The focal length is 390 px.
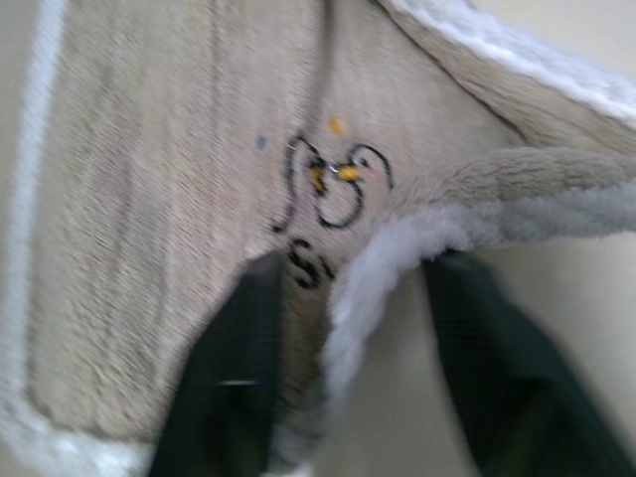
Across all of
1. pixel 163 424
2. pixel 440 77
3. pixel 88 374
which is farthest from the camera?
pixel 440 77

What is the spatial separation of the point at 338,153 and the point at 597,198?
0.225 ft

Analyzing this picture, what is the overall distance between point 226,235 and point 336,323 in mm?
40

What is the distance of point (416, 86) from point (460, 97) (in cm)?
1.5

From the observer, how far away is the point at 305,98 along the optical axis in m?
0.13

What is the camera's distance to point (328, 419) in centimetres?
7.7

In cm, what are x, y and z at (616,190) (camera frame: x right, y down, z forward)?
(6.9, -1.1, 8.8)

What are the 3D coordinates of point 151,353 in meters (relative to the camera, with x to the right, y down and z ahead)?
(-0.038, 0.027, 0.092)

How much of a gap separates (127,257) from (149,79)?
0.199 feet

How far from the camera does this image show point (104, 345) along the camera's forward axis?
9.3cm

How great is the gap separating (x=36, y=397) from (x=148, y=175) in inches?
2.44

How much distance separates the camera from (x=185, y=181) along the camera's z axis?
11.2 centimetres

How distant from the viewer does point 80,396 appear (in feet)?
0.29

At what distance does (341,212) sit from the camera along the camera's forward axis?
0.11m

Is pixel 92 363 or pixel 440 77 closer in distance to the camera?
pixel 92 363

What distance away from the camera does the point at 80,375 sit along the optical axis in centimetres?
9.1

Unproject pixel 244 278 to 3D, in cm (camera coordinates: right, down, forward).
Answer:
(-1.5, 0.9, 8.6)

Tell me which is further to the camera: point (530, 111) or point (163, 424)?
point (530, 111)

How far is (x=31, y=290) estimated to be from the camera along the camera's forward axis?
99 mm

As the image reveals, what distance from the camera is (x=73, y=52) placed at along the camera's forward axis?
12.5cm

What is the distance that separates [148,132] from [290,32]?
0.06 metres

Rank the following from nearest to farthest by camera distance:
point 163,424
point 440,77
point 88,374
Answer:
1. point 163,424
2. point 88,374
3. point 440,77
